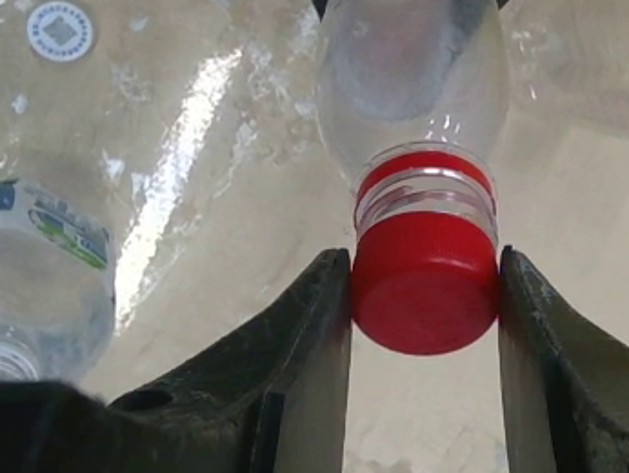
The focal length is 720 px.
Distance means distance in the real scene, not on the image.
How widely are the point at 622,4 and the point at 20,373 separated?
29.0 cm

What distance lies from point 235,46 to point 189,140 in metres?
0.058

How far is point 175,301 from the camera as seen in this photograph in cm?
43.4

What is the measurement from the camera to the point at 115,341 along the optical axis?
0.432m

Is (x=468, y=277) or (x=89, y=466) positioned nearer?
(x=89, y=466)

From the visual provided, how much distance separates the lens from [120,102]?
392 mm

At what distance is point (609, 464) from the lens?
55mm

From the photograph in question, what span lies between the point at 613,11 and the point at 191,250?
26.4 cm

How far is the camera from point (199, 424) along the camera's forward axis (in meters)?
0.066

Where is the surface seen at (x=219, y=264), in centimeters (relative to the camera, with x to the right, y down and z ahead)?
(-5.4, 1.6, 43.4)

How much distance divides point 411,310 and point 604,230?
0.414 m

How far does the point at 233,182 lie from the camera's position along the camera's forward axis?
421 millimetres

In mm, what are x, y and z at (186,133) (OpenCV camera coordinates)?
(-69, -57, 406)

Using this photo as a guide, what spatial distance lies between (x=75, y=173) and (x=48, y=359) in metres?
0.172

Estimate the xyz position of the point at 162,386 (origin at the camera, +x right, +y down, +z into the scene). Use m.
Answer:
(-0.016, 0.017, 0.085)

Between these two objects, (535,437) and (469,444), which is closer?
(535,437)

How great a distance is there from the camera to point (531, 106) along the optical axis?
443mm

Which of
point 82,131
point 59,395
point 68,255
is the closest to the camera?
point 59,395

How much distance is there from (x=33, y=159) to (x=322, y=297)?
1.026ft

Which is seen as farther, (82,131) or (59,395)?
(82,131)

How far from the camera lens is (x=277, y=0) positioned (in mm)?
395

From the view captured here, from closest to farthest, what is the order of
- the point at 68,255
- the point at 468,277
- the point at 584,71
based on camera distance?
the point at 468,277 → the point at 68,255 → the point at 584,71

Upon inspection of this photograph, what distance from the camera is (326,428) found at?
0.113 meters
